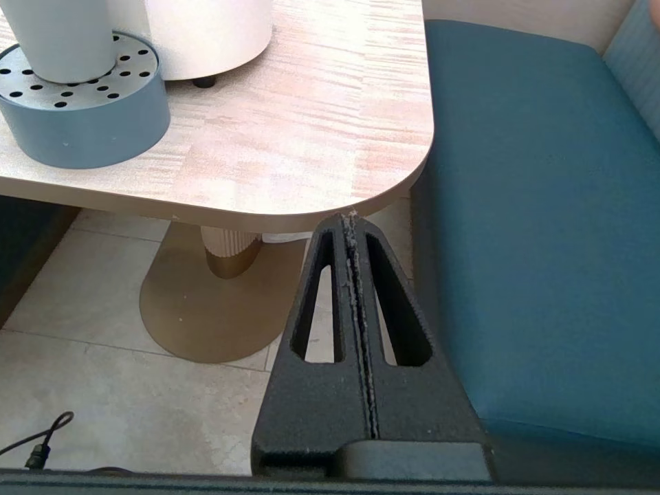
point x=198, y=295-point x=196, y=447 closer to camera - point x=196, y=447
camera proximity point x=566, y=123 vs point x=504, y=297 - point x=504, y=297
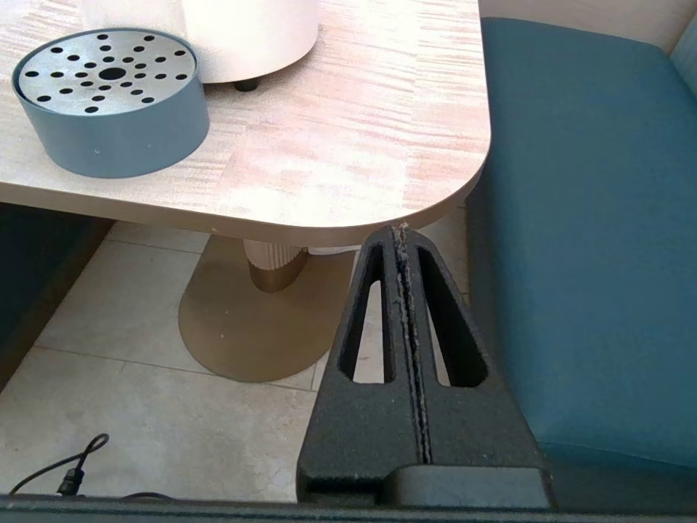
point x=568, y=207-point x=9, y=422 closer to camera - point x=568, y=207
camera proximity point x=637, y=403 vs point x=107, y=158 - point x=107, y=158
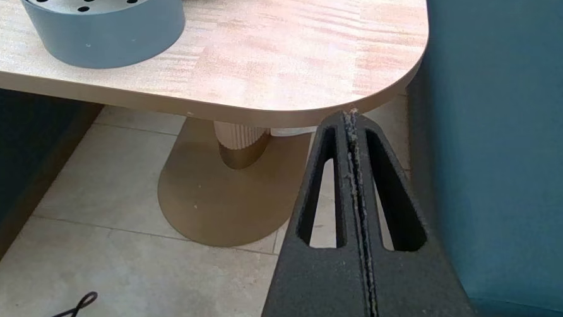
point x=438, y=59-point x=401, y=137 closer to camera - point x=438, y=59
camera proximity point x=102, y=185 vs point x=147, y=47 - point x=147, y=47
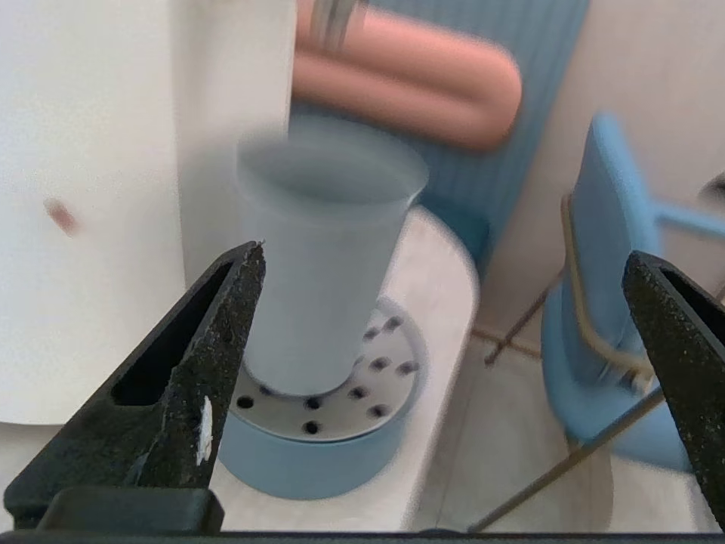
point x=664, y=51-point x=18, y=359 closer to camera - point x=18, y=359
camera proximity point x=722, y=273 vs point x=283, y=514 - point x=283, y=514
